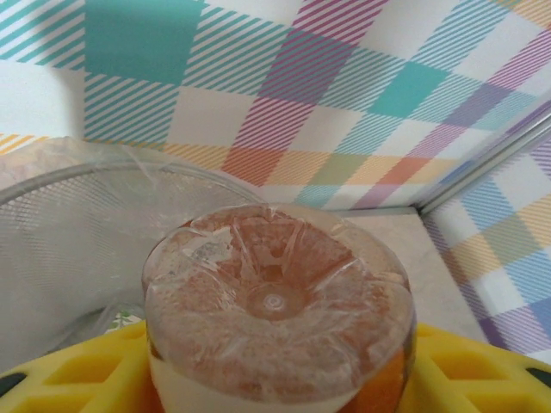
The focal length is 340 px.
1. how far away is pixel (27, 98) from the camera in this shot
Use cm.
30.7
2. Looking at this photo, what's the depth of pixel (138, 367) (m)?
0.068
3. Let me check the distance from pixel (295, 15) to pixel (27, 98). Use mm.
260
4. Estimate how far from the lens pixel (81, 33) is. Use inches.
10.8
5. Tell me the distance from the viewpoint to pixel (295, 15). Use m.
0.317
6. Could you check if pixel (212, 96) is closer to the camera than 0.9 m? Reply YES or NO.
YES
